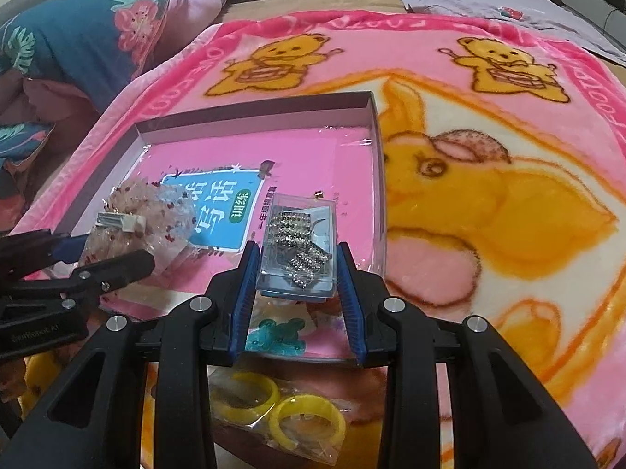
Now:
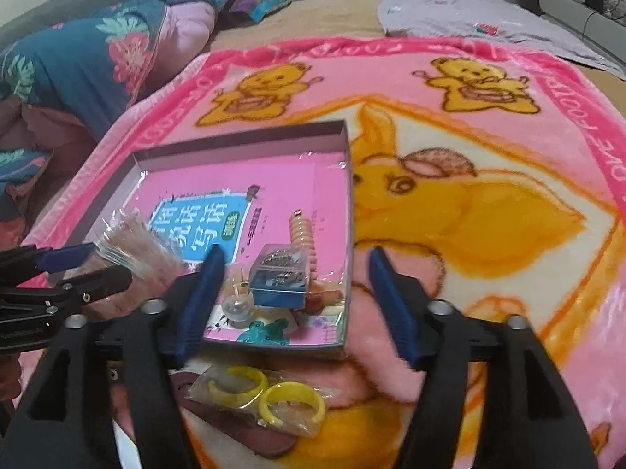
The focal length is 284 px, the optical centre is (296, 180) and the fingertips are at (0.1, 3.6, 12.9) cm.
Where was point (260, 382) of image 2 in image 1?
[270, 394]
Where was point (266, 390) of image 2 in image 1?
[278, 405]
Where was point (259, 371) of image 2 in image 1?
[269, 380]
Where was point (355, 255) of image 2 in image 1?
[387, 246]
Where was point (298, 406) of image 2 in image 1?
[314, 421]
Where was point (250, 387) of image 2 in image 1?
[260, 400]
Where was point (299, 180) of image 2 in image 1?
[319, 157]
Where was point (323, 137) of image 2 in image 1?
[345, 111]
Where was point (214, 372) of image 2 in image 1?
[217, 378]
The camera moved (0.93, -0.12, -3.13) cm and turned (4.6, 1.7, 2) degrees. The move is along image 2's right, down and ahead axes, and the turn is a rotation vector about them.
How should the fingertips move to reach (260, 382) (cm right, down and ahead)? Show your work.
Match in image 1: (270, 394)
Lens distortion: large, but it has little effect on this depth
With the camera's turn undone = (270, 394) rotated by (-4.6, -1.7, -2) degrees = (268, 434)
Parallax in y = 434 - 382 = 52 px
Pixels from centre = 434 - 180 = 254 px
Depth = (focal length · move down - pixels from centre · move ahead) / parallax = (284 · (-0.12) - 254 · (-3.13)) / 52 = (-34.08 - (-795.02)) / 52 = 760.94 / 52 = 14.6 cm
Right of the camera ≈ -2.3 cm
Down from the camera ≈ 12.9 cm
Offset = (right, down, depth) - fingertips = (-2.3, 12.9, 14.6) - (0.1, 3.6, 12.9) = (-2.4, 9.3, 1.7) cm
Between the fingers? no
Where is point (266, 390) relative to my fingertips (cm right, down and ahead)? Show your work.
Match in image 1: (278, 405)
Lens distortion: too large to triangulate
Depth ≈ 13.0 cm
Right of the camera ≈ -1.8 cm
Down from the camera ≈ 12.1 cm
Offset = (right, down, depth) - fingertips = (-1.8, 12.1, 13.0) - (0.1, 3.6, 12.9) = (-1.9, 8.5, 0.1) cm
Between the fingers? no
